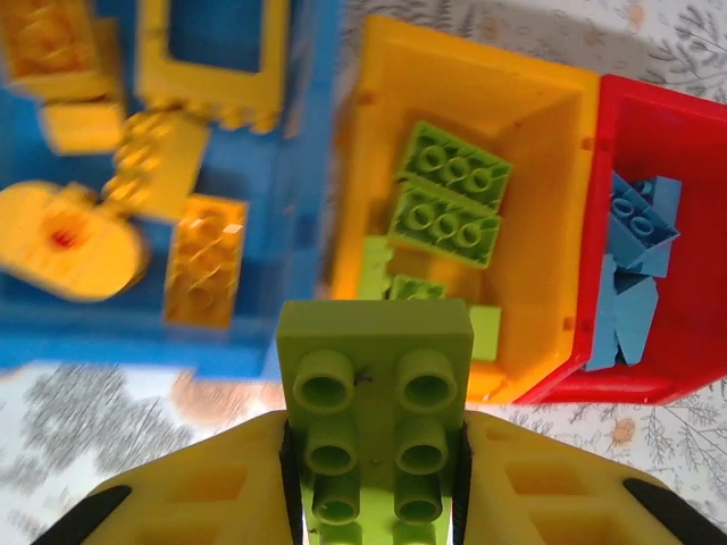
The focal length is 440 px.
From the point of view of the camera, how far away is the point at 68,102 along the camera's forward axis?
0.651 ft

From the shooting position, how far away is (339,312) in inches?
3.00

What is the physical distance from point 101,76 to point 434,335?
0.19 meters

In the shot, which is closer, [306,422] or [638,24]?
[306,422]

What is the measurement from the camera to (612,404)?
320mm

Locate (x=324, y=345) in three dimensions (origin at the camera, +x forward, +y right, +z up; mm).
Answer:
(73, -7, -12)

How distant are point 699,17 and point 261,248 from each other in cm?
36.0

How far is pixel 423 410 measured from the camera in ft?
0.24

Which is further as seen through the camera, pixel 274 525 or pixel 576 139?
pixel 576 139

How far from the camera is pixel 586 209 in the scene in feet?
0.71

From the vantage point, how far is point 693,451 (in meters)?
0.34

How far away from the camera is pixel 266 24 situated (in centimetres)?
21.6

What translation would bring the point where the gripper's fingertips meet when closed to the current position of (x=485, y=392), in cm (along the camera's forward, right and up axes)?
(15.5, 6.5, -3.3)

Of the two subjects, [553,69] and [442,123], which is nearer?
[553,69]

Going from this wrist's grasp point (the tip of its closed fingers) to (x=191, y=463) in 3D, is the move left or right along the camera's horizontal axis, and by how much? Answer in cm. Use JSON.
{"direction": "left", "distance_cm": 3.0}

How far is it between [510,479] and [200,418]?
0.22 metres

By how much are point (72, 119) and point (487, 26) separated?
243mm

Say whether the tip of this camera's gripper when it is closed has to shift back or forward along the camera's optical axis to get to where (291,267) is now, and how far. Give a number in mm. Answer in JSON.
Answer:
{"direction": "forward", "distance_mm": 51}

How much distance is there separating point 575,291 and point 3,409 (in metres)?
0.29

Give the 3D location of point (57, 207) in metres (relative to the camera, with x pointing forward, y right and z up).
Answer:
(0.191, -0.135, 0.029)

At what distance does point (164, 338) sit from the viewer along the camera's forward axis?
195 millimetres

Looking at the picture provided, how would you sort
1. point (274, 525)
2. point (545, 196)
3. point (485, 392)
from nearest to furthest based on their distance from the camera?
point (274, 525) < point (545, 196) < point (485, 392)

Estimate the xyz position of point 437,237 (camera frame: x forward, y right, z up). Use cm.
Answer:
(25.6, 4.1, 2.0)

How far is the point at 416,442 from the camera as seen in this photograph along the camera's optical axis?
7.5 centimetres

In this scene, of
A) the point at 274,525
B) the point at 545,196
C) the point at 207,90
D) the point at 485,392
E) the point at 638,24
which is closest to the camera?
the point at 274,525

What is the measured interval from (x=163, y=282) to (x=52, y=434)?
0.10 m

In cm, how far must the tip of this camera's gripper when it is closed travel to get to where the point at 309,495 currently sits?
1.8
